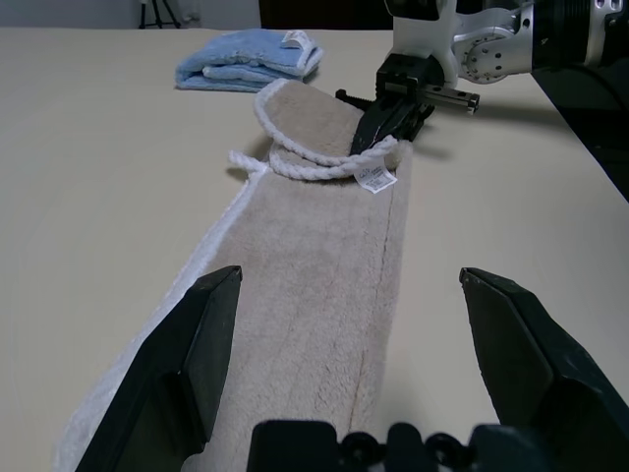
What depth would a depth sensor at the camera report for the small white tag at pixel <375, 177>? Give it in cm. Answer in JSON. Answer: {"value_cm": 29.8}
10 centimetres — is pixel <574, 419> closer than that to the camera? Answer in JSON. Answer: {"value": true}
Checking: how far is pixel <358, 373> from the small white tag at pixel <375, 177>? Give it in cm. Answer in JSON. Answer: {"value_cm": 16.3}
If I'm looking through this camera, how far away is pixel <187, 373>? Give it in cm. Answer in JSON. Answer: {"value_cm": 7.5}
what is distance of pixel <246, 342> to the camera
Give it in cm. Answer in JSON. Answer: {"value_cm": 19.5}
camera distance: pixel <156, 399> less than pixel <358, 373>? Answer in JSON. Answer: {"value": true}
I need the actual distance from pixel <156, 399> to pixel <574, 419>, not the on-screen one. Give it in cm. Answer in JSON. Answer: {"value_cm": 7.9}
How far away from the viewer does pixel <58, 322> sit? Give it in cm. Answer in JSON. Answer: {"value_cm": 21.8}
